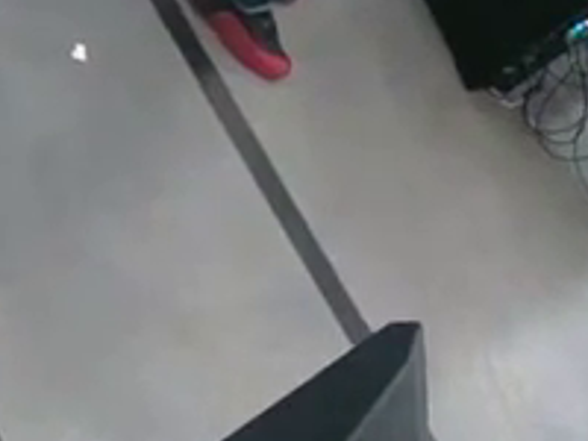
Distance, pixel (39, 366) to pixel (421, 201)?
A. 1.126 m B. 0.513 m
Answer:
A. 1.126 m
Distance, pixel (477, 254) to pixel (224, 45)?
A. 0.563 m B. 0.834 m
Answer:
B. 0.834 m
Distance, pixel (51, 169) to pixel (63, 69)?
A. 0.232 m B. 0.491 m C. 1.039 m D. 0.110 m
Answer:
A. 0.232 m
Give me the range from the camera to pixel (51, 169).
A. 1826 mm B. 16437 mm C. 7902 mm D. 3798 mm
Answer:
A. 1826 mm
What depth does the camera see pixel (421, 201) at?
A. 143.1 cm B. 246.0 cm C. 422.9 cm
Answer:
B. 246.0 cm
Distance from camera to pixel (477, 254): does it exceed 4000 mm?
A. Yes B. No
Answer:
B. No
